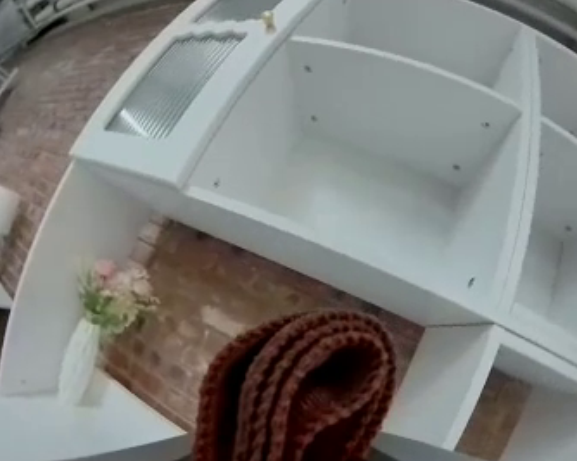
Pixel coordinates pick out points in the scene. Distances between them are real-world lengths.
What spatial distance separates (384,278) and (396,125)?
1.135 feet

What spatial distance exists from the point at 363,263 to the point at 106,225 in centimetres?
55.8

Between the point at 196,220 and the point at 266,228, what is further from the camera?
the point at 196,220

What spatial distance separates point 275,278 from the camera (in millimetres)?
596

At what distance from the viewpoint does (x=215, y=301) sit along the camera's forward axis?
0.601m

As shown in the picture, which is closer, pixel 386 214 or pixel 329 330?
pixel 329 330

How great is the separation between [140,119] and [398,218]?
20.06 inches

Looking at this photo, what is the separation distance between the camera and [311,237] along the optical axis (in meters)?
0.288

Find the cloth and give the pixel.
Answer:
(291, 397)

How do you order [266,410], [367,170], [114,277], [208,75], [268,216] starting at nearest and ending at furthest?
[266,410] → [268,216] → [208,75] → [114,277] → [367,170]

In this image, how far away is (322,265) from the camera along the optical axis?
14.61 inches

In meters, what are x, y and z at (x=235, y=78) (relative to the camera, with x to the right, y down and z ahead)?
(-0.076, -0.228, 0.376)

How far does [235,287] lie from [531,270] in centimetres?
67.3

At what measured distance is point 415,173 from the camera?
1.832ft

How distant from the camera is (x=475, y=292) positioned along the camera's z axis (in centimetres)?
27.0

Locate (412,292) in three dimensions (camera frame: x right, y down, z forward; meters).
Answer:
(0.147, 0.069, 0.285)

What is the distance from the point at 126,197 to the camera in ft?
1.863

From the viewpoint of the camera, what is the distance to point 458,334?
29.3 centimetres
